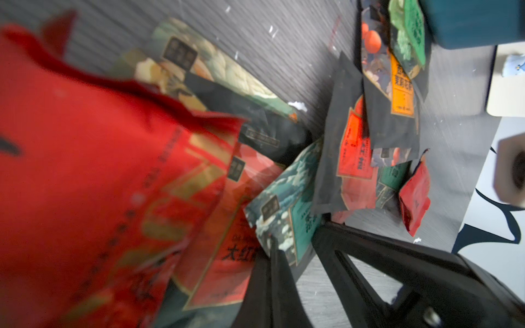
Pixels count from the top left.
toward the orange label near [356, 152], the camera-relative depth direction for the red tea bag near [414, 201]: closer
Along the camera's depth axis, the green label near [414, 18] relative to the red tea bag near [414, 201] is closer.
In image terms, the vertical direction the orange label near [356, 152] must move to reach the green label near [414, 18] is up.
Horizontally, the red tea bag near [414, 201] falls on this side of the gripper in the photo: right
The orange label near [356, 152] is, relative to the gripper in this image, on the right.
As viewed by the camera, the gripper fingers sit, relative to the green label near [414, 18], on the left.
